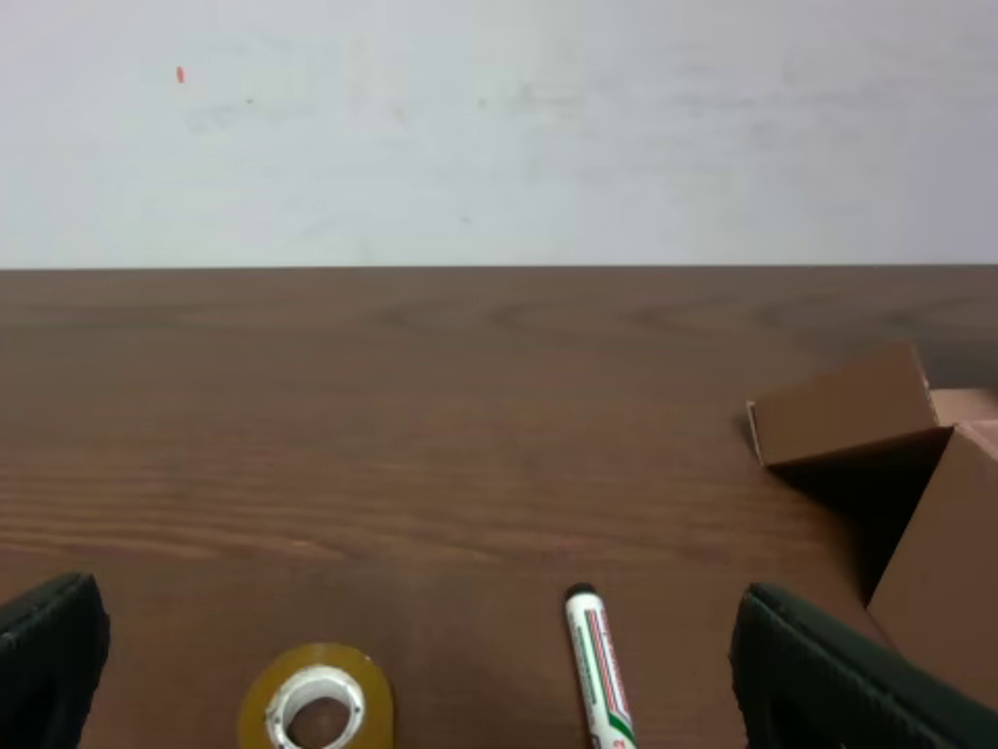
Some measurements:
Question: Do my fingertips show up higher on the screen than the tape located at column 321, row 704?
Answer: yep

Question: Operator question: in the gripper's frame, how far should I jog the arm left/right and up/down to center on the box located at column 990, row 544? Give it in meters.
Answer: 0.188 m right, then 0.072 m down

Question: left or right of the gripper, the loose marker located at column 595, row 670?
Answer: right

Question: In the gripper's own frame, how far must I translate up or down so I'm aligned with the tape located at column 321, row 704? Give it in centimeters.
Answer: 15.4 cm down

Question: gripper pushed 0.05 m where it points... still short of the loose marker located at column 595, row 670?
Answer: yep

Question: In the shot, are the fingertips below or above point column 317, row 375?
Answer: below

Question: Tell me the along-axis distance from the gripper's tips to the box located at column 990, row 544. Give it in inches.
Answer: 4.0 in

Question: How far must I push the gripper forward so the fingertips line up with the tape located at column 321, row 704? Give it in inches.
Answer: 4.1 in

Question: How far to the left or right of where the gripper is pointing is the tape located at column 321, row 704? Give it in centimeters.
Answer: 3.5 cm left

